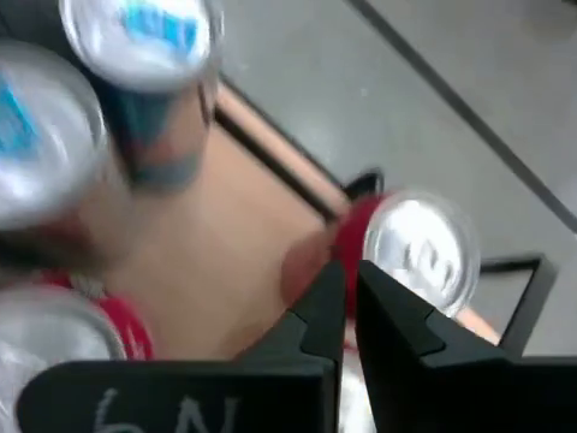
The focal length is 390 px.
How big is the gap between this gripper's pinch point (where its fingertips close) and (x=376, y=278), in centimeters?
1.8

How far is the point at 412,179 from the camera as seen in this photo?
1.35 meters

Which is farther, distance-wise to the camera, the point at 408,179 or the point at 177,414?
the point at 408,179

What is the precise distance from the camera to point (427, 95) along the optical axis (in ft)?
4.75

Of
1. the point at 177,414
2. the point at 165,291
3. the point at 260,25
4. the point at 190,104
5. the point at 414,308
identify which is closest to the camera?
the point at 177,414

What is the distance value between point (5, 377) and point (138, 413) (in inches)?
3.81

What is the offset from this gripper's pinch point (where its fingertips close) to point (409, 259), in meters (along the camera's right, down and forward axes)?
(0.029, -0.001, 0.043)

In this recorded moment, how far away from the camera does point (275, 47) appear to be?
1.32 m

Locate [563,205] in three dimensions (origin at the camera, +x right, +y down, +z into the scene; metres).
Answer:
(1.133, -0.047, 1.519)

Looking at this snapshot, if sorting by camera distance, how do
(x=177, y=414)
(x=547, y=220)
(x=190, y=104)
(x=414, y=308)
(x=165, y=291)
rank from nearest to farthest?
(x=177, y=414)
(x=414, y=308)
(x=190, y=104)
(x=165, y=291)
(x=547, y=220)

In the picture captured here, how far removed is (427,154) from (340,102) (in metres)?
0.37

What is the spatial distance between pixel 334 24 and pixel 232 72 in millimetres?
447

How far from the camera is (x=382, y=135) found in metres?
1.36

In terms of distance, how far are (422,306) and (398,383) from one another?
0.053 ft

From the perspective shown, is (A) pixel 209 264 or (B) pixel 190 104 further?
(A) pixel 209 264

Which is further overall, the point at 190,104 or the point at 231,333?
the point at 231,333

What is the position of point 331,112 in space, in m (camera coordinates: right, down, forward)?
(0.147, -0.353, 1.320)

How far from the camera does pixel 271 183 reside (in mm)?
276

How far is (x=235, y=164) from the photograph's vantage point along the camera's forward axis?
0.27 m

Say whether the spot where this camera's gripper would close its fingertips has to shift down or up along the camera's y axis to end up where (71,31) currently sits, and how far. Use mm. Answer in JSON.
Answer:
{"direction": "up", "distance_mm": 74}

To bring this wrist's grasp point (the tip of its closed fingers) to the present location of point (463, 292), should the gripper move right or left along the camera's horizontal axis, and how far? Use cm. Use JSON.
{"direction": "right", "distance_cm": 5.3}

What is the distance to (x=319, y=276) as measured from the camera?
3.68 inches

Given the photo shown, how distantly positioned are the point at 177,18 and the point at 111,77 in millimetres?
31

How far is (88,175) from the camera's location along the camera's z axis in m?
0.12

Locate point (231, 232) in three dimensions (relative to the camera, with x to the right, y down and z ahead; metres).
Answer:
(-0.037, 0.011, 0.260)

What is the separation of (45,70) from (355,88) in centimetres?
134.7

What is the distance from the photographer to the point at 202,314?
0.803 ft
